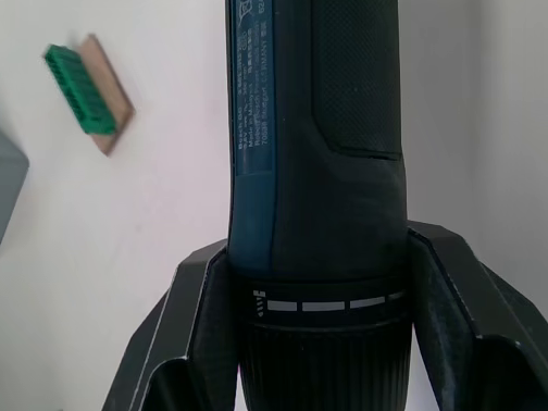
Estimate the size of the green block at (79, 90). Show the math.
Real size ≈ 4.2 cm
Endpoints: (54, 44), (103, 134)
Size in the image = sqrt((103 - 54)^2 + (134 - 44)^2) = 102 px
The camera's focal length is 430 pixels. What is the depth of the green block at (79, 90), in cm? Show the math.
Distance from the camera = focal length * real size / size in the image = 430 * 4.2 / 102 = 17.7 cm
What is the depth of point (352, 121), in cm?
7.6
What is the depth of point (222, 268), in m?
0.08
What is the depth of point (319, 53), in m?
0.07
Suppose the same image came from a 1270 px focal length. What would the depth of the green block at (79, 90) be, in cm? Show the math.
Distance from the camera = focal length * real size / size in the image = 1270 * 4.2 / 102 = 52.3 cm
